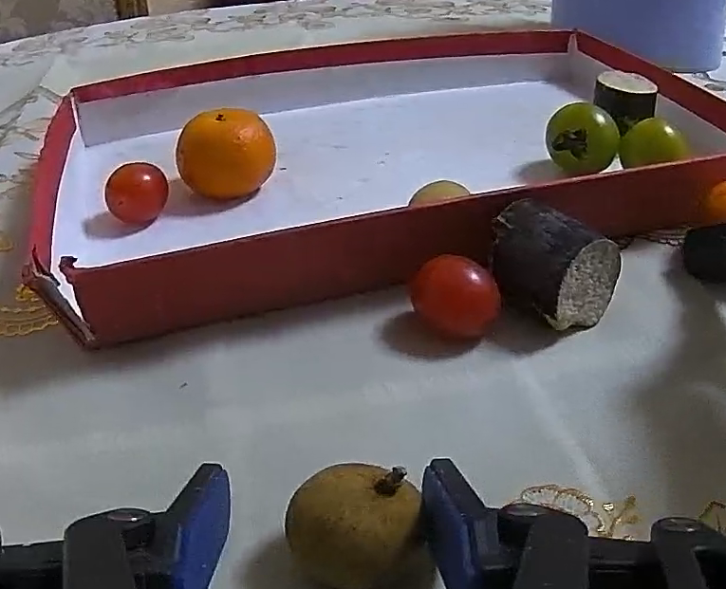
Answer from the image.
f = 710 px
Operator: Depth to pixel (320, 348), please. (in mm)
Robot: 220
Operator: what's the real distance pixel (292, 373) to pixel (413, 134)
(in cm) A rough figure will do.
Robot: 19
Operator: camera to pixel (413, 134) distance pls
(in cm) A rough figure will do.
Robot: 36
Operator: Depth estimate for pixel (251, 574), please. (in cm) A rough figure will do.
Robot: 15
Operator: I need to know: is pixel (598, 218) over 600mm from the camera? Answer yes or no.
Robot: No
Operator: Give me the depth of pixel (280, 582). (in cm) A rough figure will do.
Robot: 15
